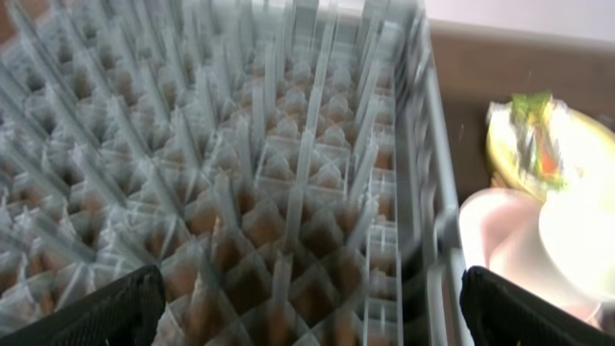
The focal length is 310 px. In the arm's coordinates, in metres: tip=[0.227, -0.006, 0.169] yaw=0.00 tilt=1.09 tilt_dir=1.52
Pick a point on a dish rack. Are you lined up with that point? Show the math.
Dish rack: at (225, 145)
Where the gripper would land if lowered straight down: below the image
Gap right in the image ~ -0.074 m
Gap up in the image ~ 0.191 m
Image right, in the arm's axes = (cos(yaw), sin(yaw)) = (cos(0.00), sin(0.00)) = (1.000, 0.000)
Image up, in the arm's axes = (-sin(yaw), cos(yaw)) = (0.000, 1.000)
Move = gap right * image right + gap up * image up = -0.074 * (1.000, 0.000) + 0.191 * (0.000, 1.000) = (-0.074, 0.191) m
New position = tip + move = (0.227, -0.006) + (-0.074, 0.191) = (0.153, 0.185) m
Distance to move = sqrt((-0.074)**2 + 0.191**2) = 0.205 m
Lined up (within 0.02 m)? 0.205 >= 0.02, so no
